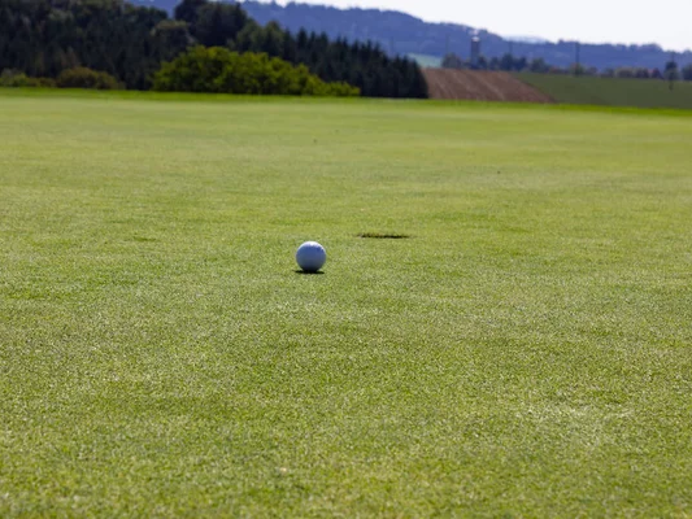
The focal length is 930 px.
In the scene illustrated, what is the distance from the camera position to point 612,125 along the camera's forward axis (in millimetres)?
32837

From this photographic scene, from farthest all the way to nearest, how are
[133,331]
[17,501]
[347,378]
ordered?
[133,331], [347,378], [17,501]

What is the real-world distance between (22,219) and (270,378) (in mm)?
5088

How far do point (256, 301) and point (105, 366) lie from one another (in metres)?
1.46

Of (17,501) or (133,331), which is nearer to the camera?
(17,501)

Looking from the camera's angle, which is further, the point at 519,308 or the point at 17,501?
the point at 519,308

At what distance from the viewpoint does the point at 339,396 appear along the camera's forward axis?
13.0ft

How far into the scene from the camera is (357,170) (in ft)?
46.4

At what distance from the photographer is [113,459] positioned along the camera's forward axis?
3280 mm

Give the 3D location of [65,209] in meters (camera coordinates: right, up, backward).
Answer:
(-2.78, 0.49, -9.22)

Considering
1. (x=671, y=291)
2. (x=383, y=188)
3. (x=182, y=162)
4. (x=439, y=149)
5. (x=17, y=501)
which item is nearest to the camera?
(x=17, y=501)

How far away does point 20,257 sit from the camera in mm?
6795

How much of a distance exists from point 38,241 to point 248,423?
4.40 m

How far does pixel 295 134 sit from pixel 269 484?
19.6 m

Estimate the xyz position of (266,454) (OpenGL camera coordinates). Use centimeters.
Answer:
(-28, -70, -335)

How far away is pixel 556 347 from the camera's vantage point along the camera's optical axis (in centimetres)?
494

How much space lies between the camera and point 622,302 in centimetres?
603

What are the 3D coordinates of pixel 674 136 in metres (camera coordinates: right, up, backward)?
(9.46, 3.53, -26.82)

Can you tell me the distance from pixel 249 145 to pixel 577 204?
28.7 ft

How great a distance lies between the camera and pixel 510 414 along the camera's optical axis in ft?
12.7

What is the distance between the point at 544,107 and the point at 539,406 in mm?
45295

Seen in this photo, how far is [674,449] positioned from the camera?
11.6ft

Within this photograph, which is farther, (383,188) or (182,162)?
(182,162)
